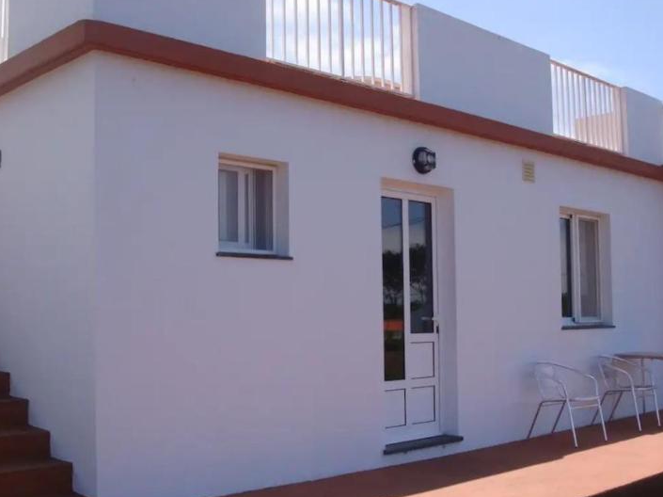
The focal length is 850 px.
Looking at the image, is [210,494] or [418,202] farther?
[418,202]

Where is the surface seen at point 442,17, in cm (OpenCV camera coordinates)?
(102, -211, 780)

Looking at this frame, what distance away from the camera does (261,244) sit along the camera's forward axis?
250 inches

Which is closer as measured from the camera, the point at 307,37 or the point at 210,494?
the point at 210,494

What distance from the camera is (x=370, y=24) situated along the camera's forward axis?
732 cm

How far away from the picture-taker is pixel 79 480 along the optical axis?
527 cm

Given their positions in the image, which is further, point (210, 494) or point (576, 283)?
point (576, 283)

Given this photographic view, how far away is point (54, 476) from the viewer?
5246 mm

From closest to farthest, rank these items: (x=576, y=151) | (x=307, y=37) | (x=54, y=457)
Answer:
1. (x=54, y=457)
2. (x=307, y=37)
3. (x=576, y=151)

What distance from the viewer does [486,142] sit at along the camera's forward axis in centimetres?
798

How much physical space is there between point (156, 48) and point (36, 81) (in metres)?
1.05

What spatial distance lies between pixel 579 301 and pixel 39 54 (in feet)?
20.3

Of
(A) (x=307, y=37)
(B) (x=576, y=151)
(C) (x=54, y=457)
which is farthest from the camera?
(B) (x=576, y=151)

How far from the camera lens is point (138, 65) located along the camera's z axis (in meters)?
5.54

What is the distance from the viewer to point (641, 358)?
352 inches

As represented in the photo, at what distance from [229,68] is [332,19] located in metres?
1.46

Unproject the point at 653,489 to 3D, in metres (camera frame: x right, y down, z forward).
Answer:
(2.30, 1.73, 5.98)

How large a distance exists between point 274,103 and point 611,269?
508 cm

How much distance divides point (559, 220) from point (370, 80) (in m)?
2.82

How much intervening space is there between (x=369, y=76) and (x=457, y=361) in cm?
257

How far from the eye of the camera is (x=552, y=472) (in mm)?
6322

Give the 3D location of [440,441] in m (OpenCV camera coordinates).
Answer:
(0.93, 1.65, 7.19)

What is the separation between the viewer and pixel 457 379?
7376 mm
